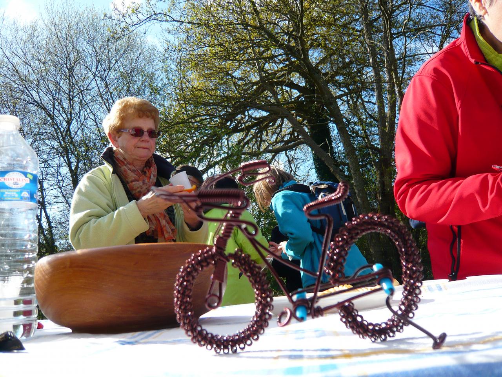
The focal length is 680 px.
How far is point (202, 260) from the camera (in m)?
1.255
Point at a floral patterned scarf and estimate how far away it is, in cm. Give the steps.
Position in the image: (140, 190)
Opposite edges: (116, 149), (170, 242)
Size in pixels = sqrt((170 - 116)^2 + (242 - 149)^2) = 108 px
Real size: about 35.6 cm
Distance = focal length * real size / size in pixels = 680 * 35.6 / 108 = 224.1 cm
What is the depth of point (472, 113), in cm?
176.4
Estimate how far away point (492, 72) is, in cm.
178.3
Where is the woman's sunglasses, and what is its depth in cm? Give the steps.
Position in the image: (142, 132)
Opposite edges: (118, 130), (159, 134)
Size in pixels = sqrt((159 - 118)^2 + (134 - 130)^2) = 41 px
Real size: about 14.1 cm
Distance = focal length * real size / size in pixels = 680 * 14.1 / 41 = 233.9 cm
